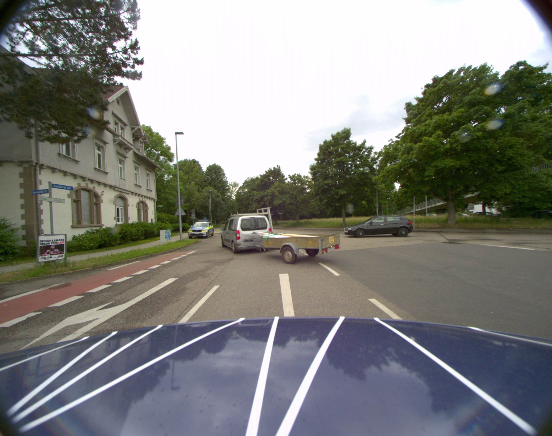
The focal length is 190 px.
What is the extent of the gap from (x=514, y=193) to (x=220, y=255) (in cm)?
2160

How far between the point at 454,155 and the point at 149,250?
2369 centimetres

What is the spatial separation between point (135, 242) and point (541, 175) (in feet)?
107

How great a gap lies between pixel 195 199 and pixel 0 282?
31.1 meters

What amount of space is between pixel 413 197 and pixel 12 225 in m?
29.5

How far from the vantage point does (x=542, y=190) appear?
48.2 ft

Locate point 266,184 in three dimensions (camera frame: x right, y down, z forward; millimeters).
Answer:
(-2587, -8528, 46674)

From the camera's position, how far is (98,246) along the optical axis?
11.5m

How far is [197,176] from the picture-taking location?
42.2m

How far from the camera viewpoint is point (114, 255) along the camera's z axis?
10.2 metres

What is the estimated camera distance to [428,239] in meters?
11.6

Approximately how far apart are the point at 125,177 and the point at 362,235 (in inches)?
839

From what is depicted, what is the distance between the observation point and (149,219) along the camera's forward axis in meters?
23.6

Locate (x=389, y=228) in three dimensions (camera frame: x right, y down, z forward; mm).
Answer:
(7131, 536, 12342)

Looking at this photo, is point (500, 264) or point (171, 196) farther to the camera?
point (171, 196)

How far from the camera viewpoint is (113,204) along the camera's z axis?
54.0ft

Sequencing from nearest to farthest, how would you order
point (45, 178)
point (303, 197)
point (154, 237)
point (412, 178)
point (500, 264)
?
point (500, 264)
point (45, 178)
point (412, 178)
point (154, 237)
point (303, 197)

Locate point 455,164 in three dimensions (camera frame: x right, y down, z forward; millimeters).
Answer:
(12705, -4002, 13816)

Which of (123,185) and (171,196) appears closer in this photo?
(123,185)

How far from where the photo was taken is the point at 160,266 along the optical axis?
7612mm

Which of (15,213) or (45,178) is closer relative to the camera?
(15,213)

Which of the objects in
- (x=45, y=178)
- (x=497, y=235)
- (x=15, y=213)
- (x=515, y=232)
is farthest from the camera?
(x=515, y=232)

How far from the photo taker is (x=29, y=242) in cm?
969
